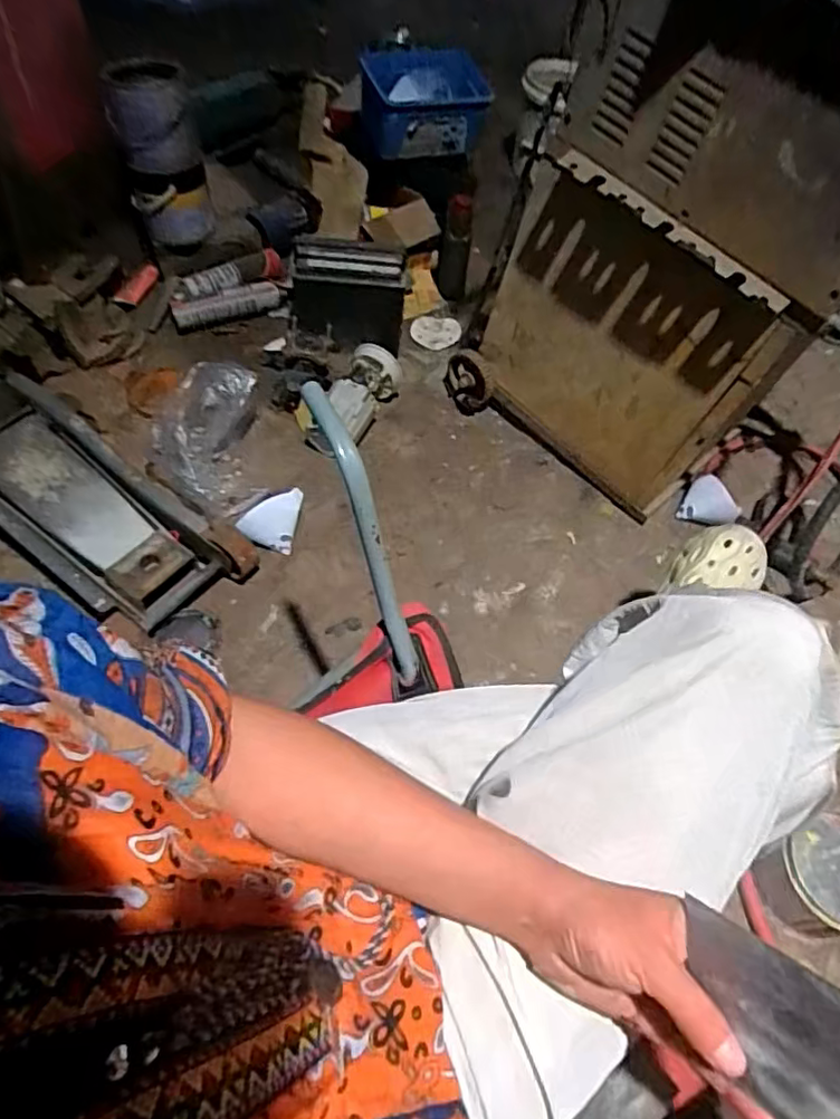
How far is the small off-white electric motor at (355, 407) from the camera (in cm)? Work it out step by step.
Opposite edges: (307, 444), (396, 358)
Actual size ≈ 25.1 cm
Size in pixels = √((396 − 307)² + (444 − 358)²) = 124 px
Focal length ≈ 640 px
Distance from the camera = focal length × actual size ÷ size in pixels = 640 × 25.1 ÷ 124 = 129.5 cm
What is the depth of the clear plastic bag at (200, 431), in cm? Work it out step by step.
Opposite edges: (212, 362), (212, 516)
Actual size ≈ 28.3 cm
Size in pixels = 516 − 362 = 154 px
Distance from the camera = focal length × actual size ÷ size in pixels = 640 × 28.3 ÷ 154 = 117.6 cm
